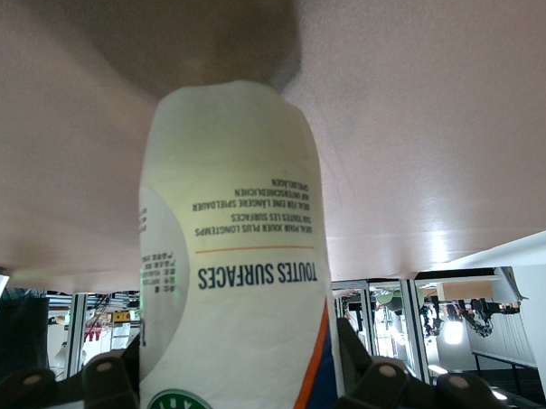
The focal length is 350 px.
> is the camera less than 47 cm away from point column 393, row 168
Yes.
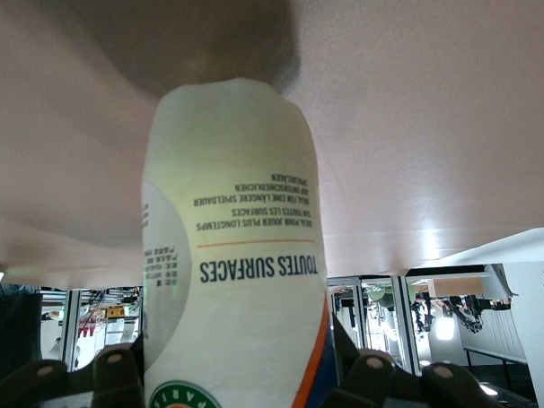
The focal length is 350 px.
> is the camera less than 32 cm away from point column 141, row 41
Yes.
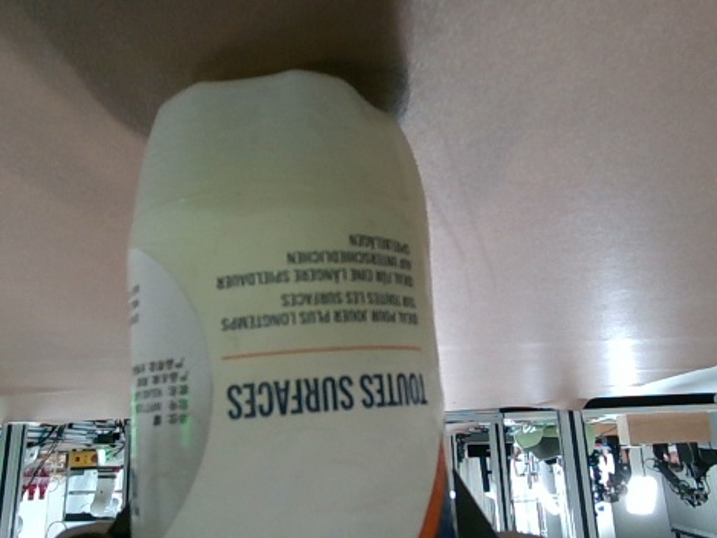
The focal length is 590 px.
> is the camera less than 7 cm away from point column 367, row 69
No.
